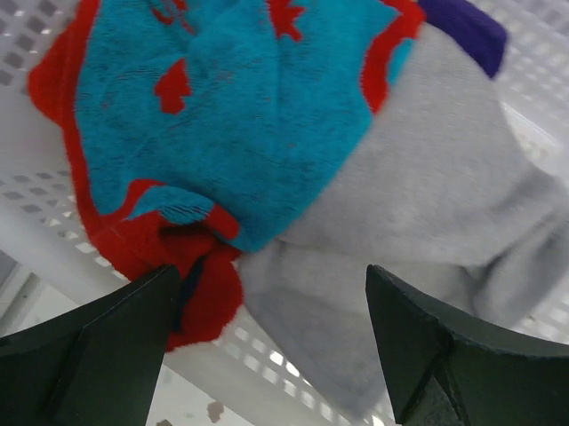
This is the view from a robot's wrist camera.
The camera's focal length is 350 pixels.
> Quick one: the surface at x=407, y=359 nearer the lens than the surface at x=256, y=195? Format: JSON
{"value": true}
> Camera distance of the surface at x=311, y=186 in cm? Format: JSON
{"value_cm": 17.8}
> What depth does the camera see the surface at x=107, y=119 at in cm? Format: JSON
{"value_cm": 17.6}
